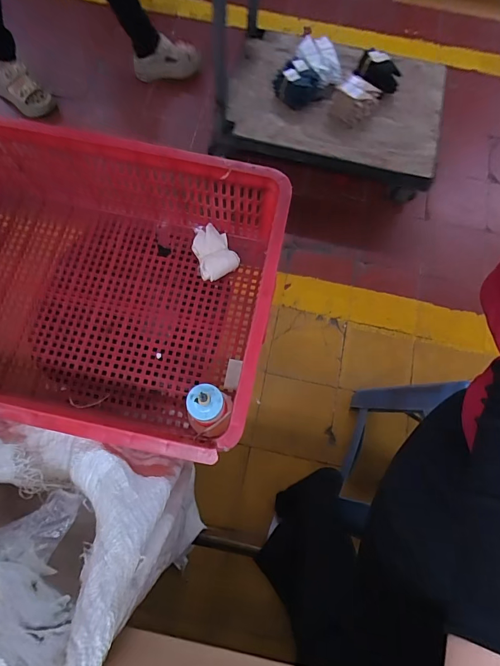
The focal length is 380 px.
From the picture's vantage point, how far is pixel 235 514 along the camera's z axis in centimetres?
89.1

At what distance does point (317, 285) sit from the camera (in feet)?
3.694

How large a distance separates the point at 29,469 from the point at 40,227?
0.468m

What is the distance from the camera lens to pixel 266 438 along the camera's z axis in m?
0.981

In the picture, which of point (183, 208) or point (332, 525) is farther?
point (332, 525)

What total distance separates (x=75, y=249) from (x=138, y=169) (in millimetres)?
204

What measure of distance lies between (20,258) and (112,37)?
954mm

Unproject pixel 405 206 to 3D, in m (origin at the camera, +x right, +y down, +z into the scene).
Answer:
(0.493, -0.401, 1.194)

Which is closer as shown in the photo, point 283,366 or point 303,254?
point 283,366

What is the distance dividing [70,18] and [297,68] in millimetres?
741

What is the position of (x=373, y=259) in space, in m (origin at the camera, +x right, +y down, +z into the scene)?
(0.380, -0.227, 1.163)

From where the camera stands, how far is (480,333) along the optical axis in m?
1.068

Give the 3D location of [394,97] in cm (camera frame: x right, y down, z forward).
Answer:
(44.0, -71.6, 114.2)

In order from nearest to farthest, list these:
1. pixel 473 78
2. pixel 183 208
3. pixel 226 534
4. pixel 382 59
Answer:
1. pixel 183 208
2. pixel 226 534
3. pixel 382 59
4. pixel 473 78

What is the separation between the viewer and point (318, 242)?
3.847 feet

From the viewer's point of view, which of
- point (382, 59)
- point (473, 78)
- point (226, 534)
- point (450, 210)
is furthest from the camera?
point (473, 78)

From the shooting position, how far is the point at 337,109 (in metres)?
1.096

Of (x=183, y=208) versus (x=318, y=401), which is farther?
(x=318, y=401)

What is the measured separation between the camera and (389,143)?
1.095 m

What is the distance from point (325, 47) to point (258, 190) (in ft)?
2.788

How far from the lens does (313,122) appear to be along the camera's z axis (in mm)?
1113

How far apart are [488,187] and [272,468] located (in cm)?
116.3

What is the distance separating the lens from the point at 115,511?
364mm
